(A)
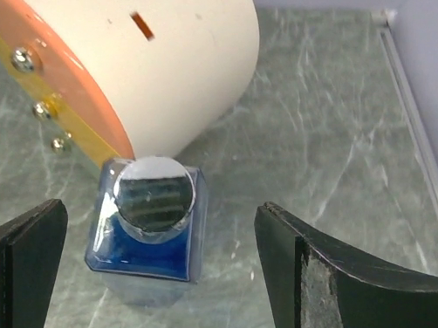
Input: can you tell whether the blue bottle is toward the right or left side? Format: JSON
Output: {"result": "left"}
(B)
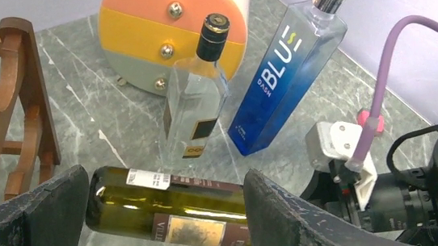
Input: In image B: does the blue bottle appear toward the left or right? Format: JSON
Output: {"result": "right"}
